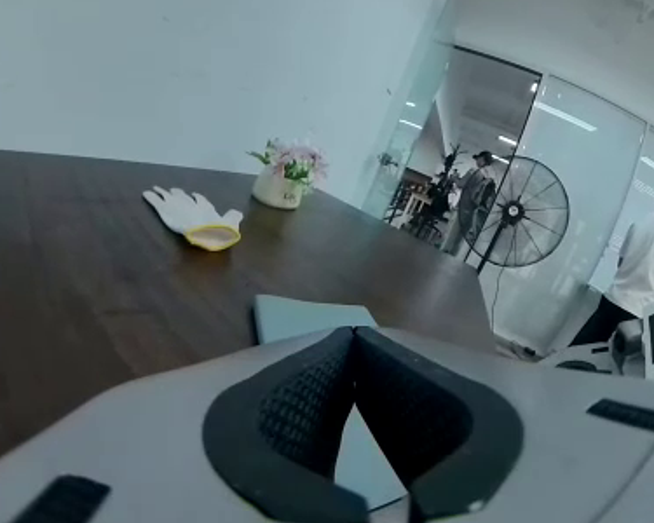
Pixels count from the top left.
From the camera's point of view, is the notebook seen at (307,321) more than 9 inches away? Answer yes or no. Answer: yes
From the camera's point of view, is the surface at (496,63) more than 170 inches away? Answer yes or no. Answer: no
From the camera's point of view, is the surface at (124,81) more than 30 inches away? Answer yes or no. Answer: no
